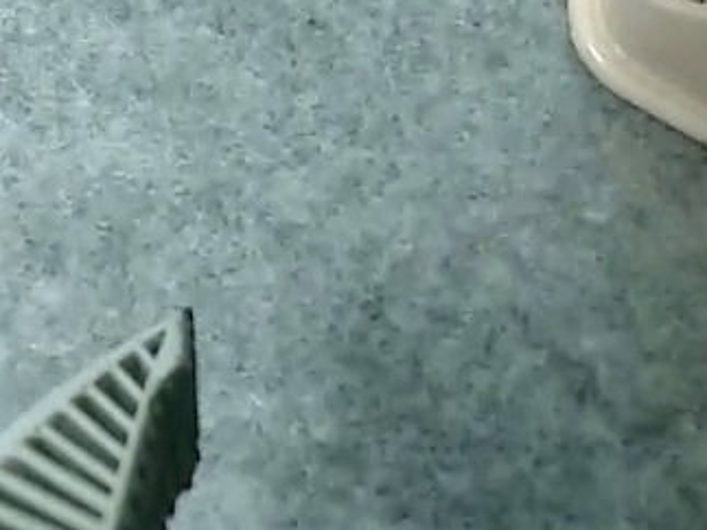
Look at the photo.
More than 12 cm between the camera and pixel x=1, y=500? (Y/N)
N
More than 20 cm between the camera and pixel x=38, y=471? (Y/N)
N
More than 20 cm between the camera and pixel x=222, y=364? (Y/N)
N
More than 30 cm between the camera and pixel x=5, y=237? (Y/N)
N
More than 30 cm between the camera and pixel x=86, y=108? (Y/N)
N
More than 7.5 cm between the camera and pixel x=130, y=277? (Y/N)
Y
